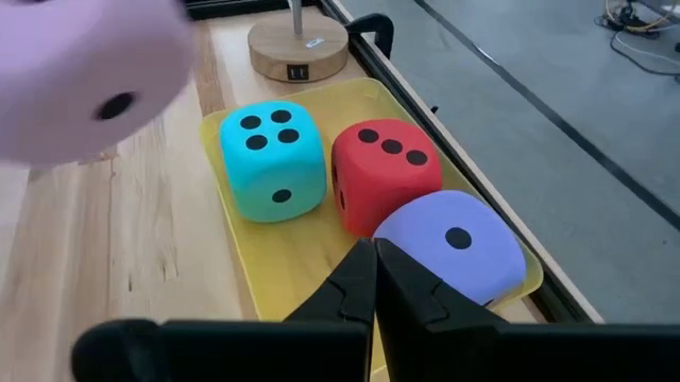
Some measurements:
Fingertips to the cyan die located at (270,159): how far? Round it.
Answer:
approximately 0.17 m
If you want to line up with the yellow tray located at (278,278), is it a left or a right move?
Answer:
left
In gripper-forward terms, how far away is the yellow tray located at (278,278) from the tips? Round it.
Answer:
approximately 0.15 m
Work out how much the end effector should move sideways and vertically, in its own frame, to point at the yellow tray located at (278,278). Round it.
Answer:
left: 0.06 m, down: 0.11 m
